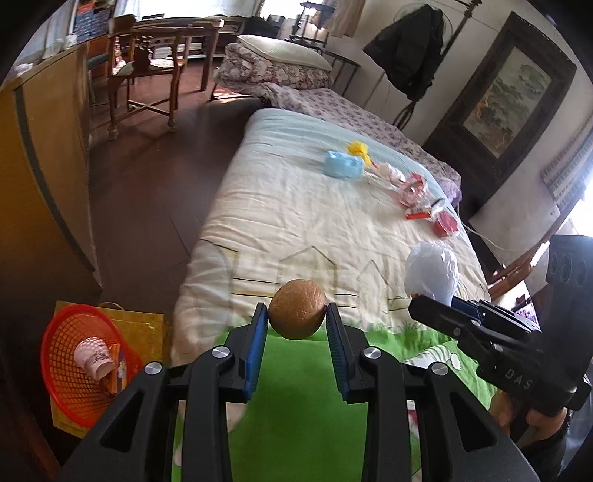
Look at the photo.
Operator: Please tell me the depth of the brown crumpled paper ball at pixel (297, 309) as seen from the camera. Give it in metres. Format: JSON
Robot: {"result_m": 0.112}
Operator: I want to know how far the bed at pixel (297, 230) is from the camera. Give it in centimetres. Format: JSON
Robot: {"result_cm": 25.1}
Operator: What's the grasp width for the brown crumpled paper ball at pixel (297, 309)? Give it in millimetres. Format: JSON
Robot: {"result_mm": 29}
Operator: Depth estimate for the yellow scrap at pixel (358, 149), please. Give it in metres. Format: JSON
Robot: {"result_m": 0.364}
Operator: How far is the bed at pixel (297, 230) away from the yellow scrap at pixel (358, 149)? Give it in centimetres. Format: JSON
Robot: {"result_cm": 22.0}
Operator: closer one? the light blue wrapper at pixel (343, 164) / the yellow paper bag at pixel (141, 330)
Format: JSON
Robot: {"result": "light blue wrapper"}
